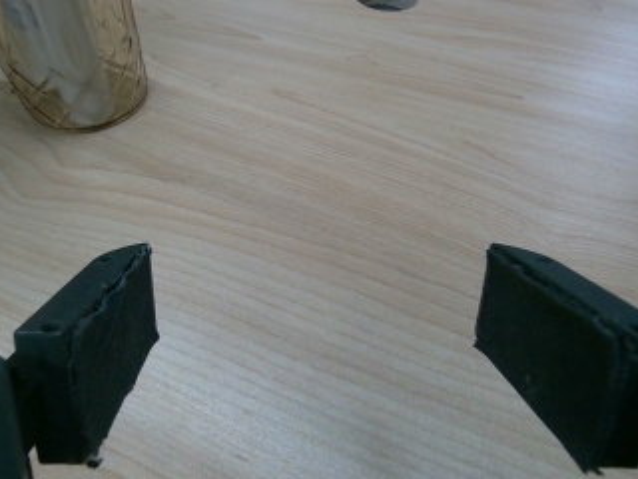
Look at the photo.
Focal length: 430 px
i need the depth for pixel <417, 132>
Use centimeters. 24.8 cm
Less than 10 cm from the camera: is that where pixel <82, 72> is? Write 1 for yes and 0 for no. 0
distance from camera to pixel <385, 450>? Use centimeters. 14.6 cm
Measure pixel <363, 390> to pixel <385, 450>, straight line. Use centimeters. 2.1 cm
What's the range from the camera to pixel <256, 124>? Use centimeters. 24.3 cm
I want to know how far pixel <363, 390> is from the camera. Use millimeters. 157 mm
